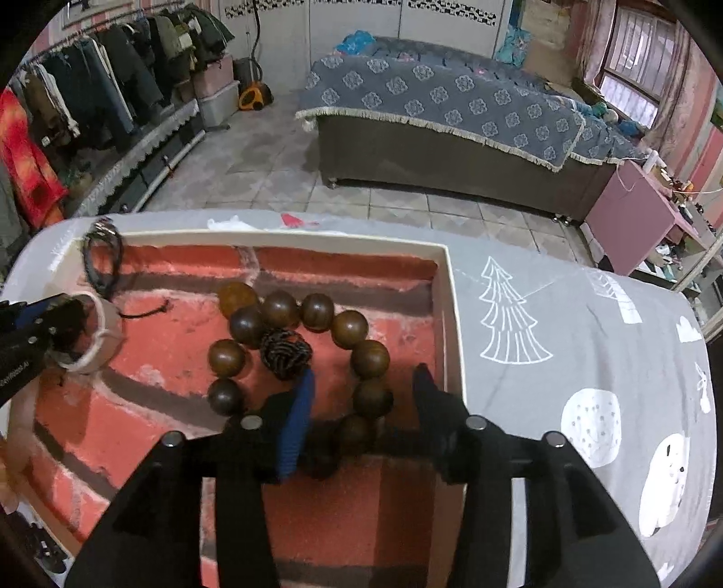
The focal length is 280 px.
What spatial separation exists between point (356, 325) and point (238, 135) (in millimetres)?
2382

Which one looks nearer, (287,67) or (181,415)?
(181,415)

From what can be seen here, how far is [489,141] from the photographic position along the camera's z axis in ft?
3.448

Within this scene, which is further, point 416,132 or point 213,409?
point 416,132

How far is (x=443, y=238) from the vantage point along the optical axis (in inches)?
7.90

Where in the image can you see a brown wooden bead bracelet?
(316, 312)

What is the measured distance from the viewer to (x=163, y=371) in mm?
134

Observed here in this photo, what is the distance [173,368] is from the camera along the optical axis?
136 millimetres

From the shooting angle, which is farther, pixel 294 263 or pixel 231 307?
pixel 294 263

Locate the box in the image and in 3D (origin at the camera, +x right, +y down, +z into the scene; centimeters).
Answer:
(452, 317), at (4.4, 1.0, 12.9)

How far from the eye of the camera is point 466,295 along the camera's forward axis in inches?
6.80

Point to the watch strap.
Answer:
[97, 339]

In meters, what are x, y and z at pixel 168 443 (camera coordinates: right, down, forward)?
(-0.059, 0.045, 0.061)

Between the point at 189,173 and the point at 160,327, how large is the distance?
198.4 centimetres

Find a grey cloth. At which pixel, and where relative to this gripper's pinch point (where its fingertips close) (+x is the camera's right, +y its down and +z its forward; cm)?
(588,362), offset (15.7, 0.9, 1.4)

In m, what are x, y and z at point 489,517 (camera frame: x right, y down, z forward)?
(0.028, 0.048, 0.042)

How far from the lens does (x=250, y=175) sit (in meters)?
1.494

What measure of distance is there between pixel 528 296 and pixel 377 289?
0.359 feet

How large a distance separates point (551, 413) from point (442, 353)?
0.275 ft

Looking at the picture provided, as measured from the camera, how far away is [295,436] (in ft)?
0.263

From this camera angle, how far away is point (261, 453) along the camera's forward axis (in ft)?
0.213
